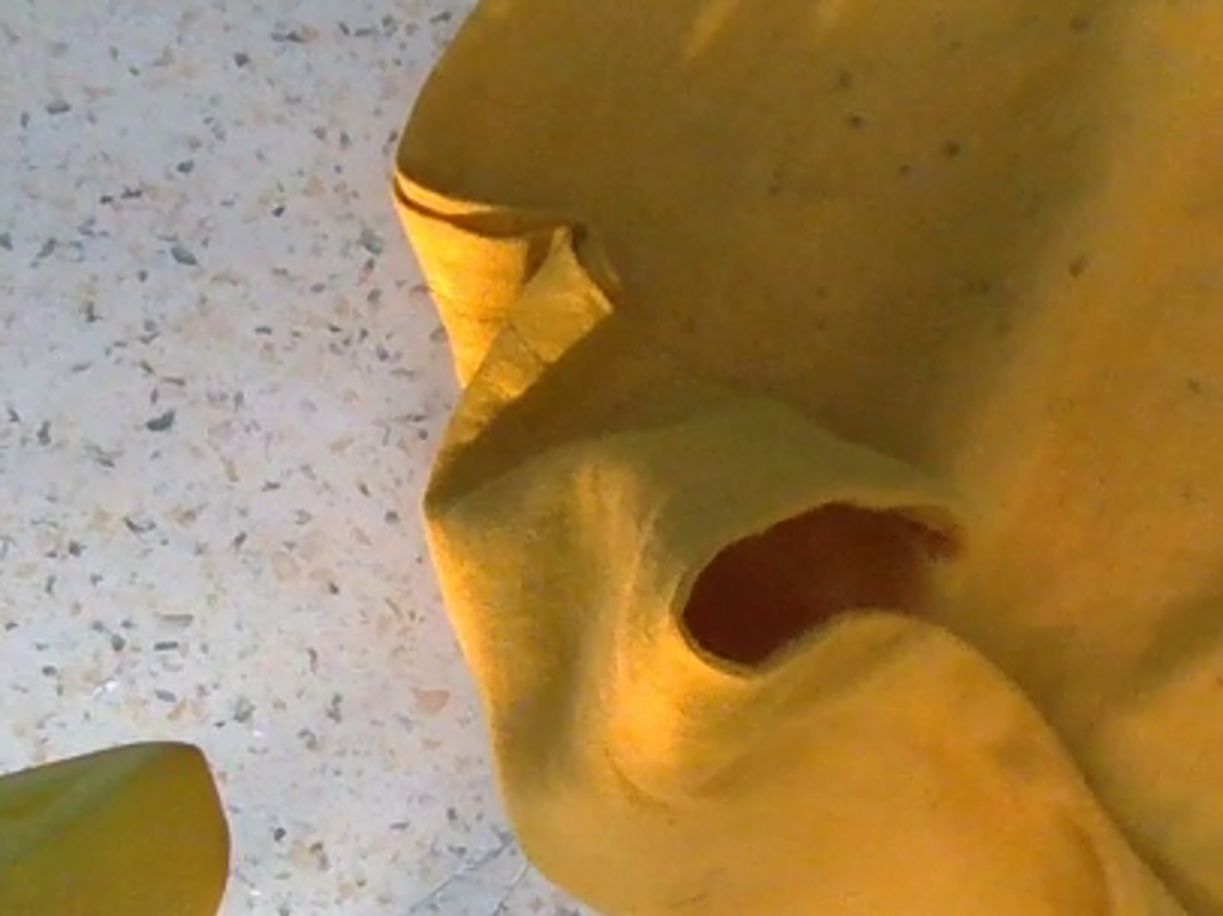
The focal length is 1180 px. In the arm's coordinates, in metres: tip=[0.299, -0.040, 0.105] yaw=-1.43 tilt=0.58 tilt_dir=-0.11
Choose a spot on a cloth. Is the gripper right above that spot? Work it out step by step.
Cloth: at (1070, 191)
Going straight down, the gripper lands at: (727, 695)
Offset right in the image ≈ 0.060 m
Offset up in the image ≈ 0.075 m
Image right, in the arm's axes = (cos(yaw), sin(yaw)) = (cos(-1.43), sin(-1.43)) = (0.140, -0.990)
Image up, in the arm's axes = (-sin(yaw), cos(yaw)) = (0.990, 0.140)
Move = offset right × image right + offset up × image up = 0.060 × (0.140, -0.990) + 0.075 × (0.990, 0.140) = (0.083, -0.049) m
New position = tip + move = (0.299, -0.040) + (0.083, -0.049) = (0.382, -0.089) m
Length of the move = √(0.083² + (-0.049)²) = 0.096 m
Lined up (within 0.02 m)? 0.096 ≥ 0.02, so no
